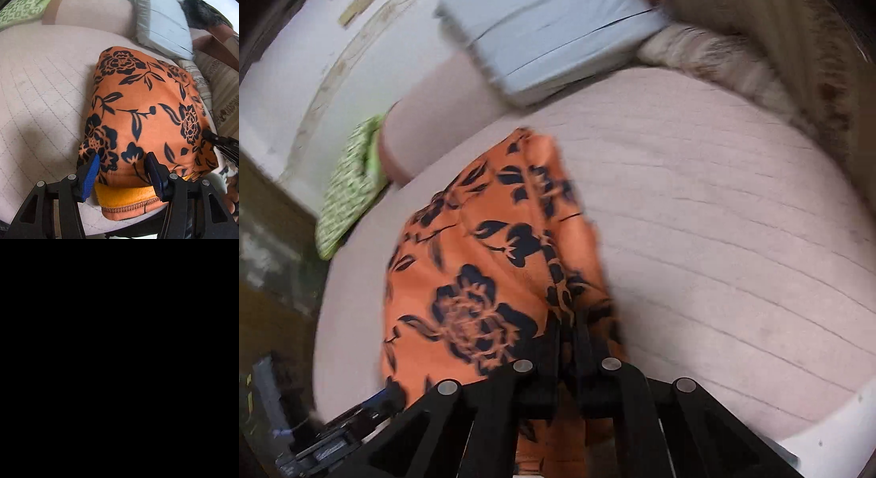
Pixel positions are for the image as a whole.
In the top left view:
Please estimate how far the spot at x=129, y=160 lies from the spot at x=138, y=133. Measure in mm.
Going straight from the spot at x=129, y=160 to the spot at x=138, y=133 covers 29 millimeters.

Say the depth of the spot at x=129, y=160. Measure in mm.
The z-distance from the camera to the spot at x=129, y=160 is 106 millimeters.

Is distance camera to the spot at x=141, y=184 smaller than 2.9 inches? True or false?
False

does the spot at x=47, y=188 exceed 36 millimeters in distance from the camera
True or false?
True

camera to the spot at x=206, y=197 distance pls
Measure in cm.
The range from the camera to the spot at x=206, y=197 is 4.3 centimeters.

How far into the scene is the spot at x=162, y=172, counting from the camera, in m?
Relative to the camera, the spot at x=162, y=172 sits at a depth of 0.077 meters.

